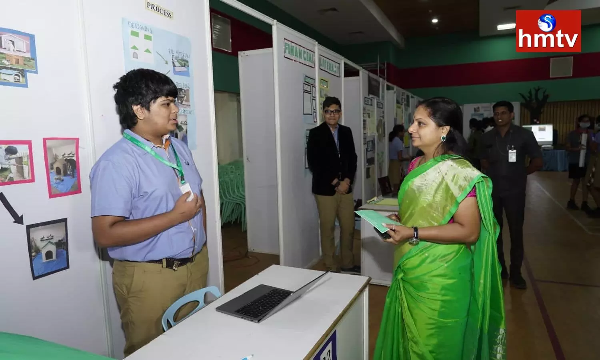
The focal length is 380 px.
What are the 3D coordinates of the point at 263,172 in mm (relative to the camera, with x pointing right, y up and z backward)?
(-405, 87, -4219)

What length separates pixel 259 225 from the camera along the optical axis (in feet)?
14.1

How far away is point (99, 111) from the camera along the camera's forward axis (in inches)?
61.8

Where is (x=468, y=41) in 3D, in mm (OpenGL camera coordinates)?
(5084, 4192, -11375)

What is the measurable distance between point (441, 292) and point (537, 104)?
1185cm

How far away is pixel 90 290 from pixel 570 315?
3.11 meters

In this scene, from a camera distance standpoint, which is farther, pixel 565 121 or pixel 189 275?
pixel 565 121

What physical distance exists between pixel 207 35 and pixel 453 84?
36.6 ft

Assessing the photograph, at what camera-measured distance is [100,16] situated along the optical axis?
155 centimetres

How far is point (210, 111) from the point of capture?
222cm

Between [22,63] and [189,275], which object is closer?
[22,63]

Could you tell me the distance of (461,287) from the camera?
160 cm

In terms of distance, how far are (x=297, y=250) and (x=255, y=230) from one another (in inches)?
37.2

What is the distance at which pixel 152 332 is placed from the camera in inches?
57.6

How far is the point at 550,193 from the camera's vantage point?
7.82m

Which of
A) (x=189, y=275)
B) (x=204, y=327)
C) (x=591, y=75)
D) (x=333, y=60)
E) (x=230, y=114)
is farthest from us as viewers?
(x=591, y=75)

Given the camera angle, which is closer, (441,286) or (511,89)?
(441,286)

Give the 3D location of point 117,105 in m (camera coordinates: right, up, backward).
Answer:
(-0.79, 0.32, -1.64)

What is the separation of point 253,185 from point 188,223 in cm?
275

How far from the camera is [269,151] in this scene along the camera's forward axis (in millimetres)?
4191

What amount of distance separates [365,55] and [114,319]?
9942 mm

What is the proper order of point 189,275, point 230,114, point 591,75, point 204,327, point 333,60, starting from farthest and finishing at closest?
point 591,75, point 230,114, point 333,60, point 189,275, point 204,327

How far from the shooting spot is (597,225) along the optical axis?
204 inches
